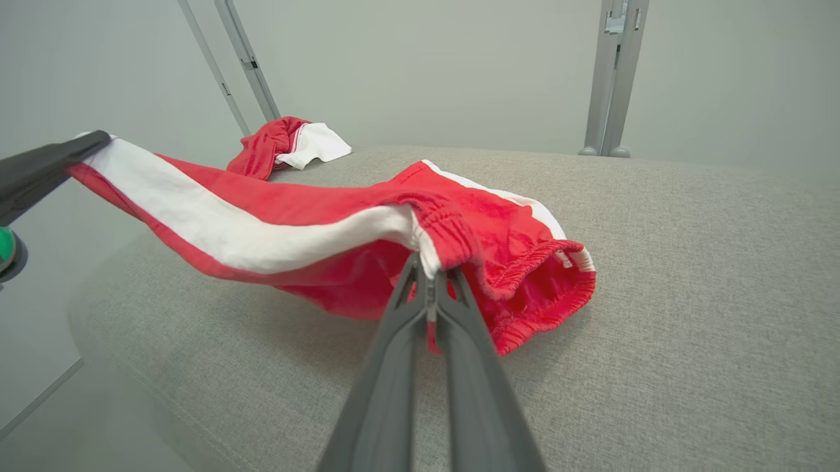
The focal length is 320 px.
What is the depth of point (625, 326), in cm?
21.9
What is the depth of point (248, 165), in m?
0.524
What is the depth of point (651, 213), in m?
0.300
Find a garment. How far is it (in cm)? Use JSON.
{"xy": [325, 250], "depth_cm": 14.5}
